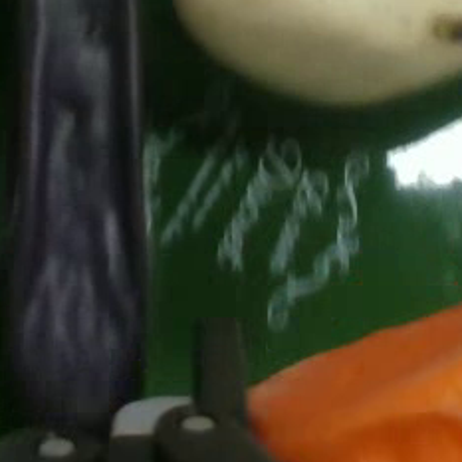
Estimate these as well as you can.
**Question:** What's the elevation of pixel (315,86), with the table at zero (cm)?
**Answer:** about 3.1 centimeters

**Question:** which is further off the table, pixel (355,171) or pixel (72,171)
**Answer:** pixel (72,171)

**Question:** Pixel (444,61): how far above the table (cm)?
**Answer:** about 4.2 centimeters

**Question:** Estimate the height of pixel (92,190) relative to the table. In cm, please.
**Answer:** about 4.4 centimeters

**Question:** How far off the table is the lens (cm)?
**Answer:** about 31.9 centimeters

